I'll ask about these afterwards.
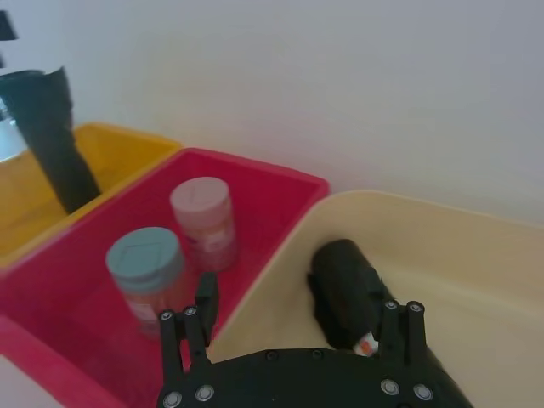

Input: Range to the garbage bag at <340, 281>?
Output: Approximately 26.8 centimeters.
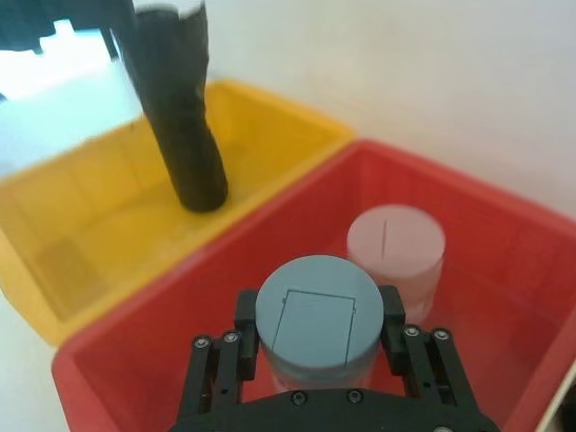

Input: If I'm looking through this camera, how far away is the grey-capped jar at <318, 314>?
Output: 15.3 centimeters, roughly.
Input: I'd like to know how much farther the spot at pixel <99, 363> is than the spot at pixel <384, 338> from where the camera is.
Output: Close to 6.2 centimeters.
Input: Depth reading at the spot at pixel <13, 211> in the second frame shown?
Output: Roughly 32.7 centimeters.
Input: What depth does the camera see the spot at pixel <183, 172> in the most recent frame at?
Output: 33.8 centimeters or so.
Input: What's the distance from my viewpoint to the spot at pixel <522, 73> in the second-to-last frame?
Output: 27.0 centimeters or so.
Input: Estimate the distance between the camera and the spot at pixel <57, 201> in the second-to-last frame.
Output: It's 43.1 centimeters away.
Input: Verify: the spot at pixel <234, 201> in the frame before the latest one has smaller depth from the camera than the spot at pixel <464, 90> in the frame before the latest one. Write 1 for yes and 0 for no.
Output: 0
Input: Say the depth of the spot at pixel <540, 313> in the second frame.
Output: Depth: 26.0 centimeters.
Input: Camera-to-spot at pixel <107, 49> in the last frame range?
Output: Roughly 69.1 centimeters.
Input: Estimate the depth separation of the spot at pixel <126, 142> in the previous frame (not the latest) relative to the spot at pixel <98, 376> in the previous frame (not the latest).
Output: Roughly 18.4 centimeters.
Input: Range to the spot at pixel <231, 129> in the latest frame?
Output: Roughly 43.4 centimeters.
